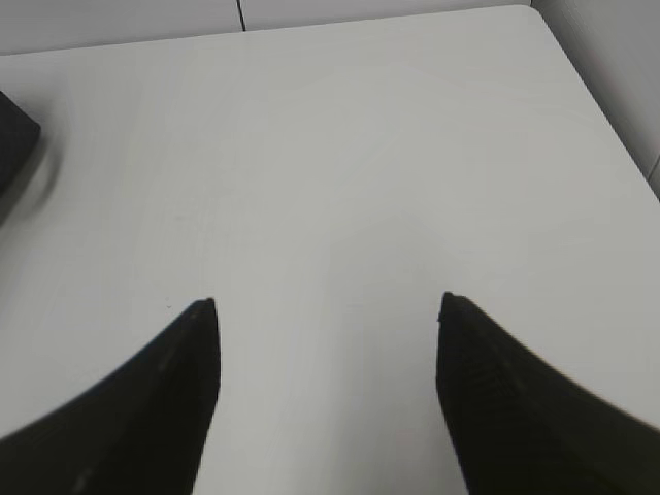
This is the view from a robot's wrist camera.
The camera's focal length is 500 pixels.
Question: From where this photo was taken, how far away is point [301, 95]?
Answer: 60 cm.

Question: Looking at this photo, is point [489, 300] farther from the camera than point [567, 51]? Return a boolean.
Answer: False

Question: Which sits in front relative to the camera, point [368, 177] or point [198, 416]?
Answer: Point [198, 416].

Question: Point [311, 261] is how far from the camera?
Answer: 44 cm.

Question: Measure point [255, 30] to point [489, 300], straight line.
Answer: 50 cm.

